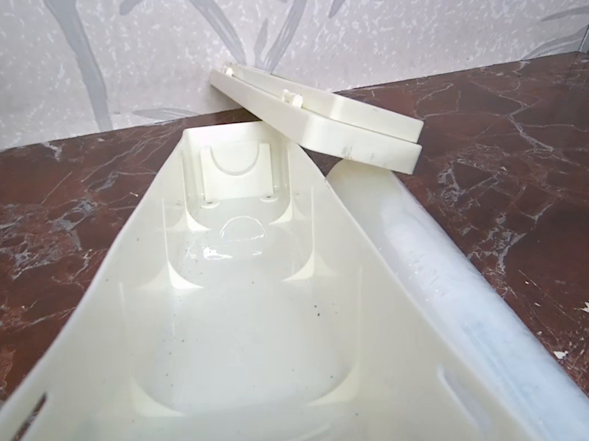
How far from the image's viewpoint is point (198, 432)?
7.88 inches

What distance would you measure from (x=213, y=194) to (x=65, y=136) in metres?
0.31

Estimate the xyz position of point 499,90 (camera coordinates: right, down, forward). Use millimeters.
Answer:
(282, -170, 553)

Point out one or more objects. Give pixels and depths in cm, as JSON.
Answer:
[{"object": "box", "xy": [248, 348], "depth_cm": 23.7}]

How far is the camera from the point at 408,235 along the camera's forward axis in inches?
8.92

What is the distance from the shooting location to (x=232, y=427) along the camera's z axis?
20.3 centimetres

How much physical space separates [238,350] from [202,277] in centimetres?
6.6

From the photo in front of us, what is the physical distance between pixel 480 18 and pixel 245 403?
64.8 cm

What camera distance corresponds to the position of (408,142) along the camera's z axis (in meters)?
0.26

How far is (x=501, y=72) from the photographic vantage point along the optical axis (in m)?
0.60

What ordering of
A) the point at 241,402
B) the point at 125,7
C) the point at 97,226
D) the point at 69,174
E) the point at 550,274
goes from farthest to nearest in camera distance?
1. the point at 125,7
2. the point at 69,174
3. the point at 97,226
4. the point at 550,274
5. the point at 241,402

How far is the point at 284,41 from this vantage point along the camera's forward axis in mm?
536

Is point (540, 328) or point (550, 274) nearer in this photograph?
point (540, 328)

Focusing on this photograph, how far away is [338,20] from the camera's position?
54.7 cm

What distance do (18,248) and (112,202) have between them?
8.9cm

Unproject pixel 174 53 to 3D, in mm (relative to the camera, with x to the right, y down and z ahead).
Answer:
(-165, -212, 495)

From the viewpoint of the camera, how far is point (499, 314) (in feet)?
0.60

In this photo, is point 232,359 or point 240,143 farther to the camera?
point 240,143
